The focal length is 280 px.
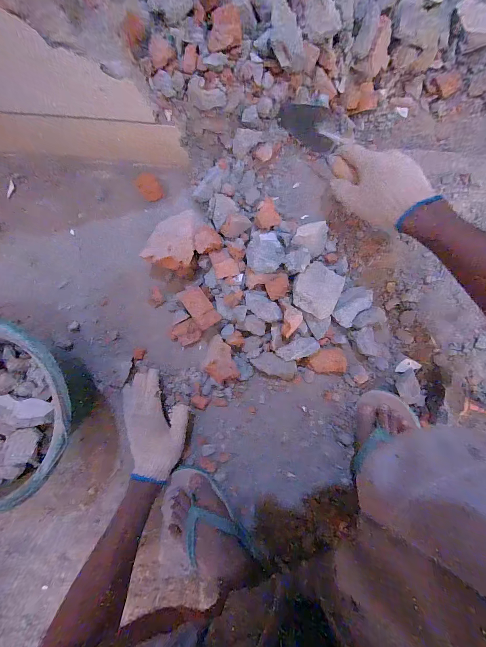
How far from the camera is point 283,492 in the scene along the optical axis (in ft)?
1.64

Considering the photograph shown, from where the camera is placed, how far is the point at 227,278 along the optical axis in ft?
1.59

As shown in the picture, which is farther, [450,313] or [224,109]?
[450,313]

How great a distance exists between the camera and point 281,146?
1.681ft

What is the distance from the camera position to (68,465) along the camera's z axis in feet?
1.68

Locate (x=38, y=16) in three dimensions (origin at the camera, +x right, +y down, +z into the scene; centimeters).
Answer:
(-22.1, -33.2, 30.1)

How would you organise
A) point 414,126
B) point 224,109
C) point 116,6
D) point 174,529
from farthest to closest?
point 414,126
point 174,529
point 224,109
point 116,6

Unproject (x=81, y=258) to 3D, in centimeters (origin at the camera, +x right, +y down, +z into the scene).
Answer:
(-31.7, -12.8, 54.5)

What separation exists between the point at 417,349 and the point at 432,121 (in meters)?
0.44

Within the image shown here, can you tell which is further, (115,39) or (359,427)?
(359,427)

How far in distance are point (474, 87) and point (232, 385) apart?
0.72 meters

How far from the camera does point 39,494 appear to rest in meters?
0.51

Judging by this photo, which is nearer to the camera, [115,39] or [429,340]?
[115,39]

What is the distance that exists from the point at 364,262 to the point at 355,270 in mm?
21

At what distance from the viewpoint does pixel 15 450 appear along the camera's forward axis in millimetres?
377

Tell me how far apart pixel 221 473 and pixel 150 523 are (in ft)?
0.57

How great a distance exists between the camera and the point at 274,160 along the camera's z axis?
1.692 feet

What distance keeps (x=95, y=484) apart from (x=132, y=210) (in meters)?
0.53

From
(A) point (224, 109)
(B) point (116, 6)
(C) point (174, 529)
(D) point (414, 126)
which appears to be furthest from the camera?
(D) point (414, 126)

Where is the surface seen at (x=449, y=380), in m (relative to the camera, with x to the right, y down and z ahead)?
(0.358, 0.098, 0.481)

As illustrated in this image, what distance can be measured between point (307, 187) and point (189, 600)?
2.553 ft

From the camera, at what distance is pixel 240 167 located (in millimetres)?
494

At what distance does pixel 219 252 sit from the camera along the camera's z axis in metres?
0.48
